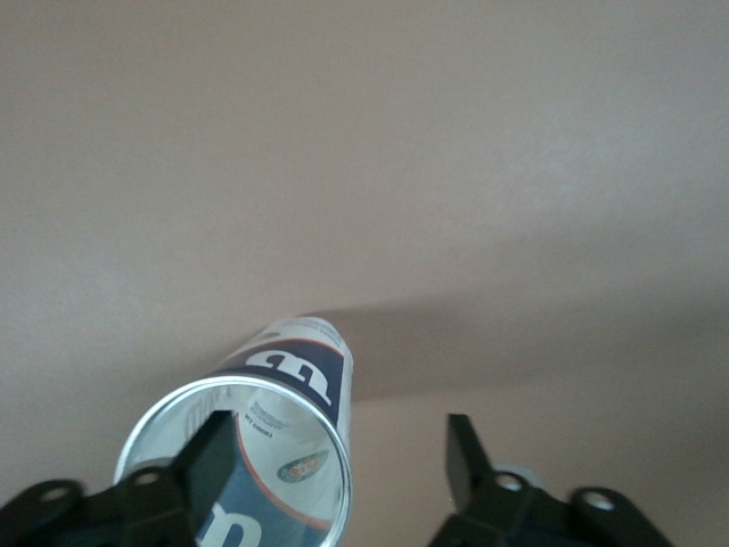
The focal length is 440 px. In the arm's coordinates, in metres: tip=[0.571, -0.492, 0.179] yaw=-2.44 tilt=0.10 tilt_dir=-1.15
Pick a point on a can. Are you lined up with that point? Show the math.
Can: at (285, 386)
Where the gripper would land: (340, 445)
Gap right in the image ~ -0.017 m
Gap up in the image ~ 0.026 m
Image right, in the arm's axes = (cos(yaw), sin(yaw)) = (cos(-2.44), sin(-2.44)) = (-0.764, -0.645)
Image up, in the arm's axes = (-sin(yaw), cos(yaw)) = (0.645, -0.764)
Move = gap right * image right + gap up * image up = -0.017 * (-0.764, -0.645) + 0.026 * (0.645, -0.764) = (0.030, -0.009) m
Goal = tip + move = (0.571, -0.492) + (0.030, -0.009) = (0.601, -0.501) m
Distance to move = sqrt(0.030**2 + (-0.009)**2) = 0.031 m
Lined up (within 0.02 m)? 0.031 >= 0.02, so no
